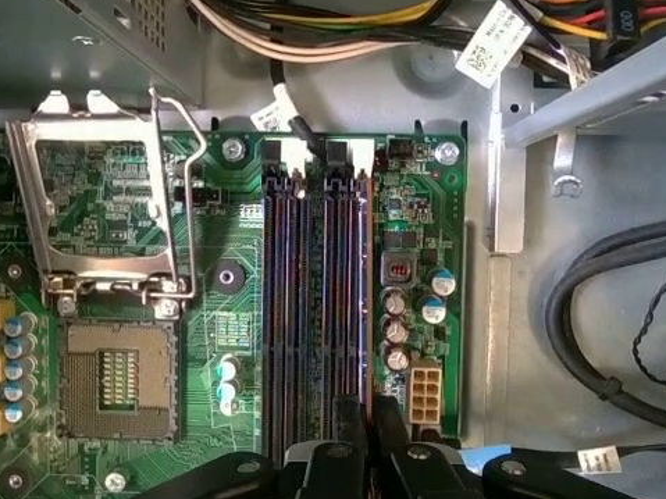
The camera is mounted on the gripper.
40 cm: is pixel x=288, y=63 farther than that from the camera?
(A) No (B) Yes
A
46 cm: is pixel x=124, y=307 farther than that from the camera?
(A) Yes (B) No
B
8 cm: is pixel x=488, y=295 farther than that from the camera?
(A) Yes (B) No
A
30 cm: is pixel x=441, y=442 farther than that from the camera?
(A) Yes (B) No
B
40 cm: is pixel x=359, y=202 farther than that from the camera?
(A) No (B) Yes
A
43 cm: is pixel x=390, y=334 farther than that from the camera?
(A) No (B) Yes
A
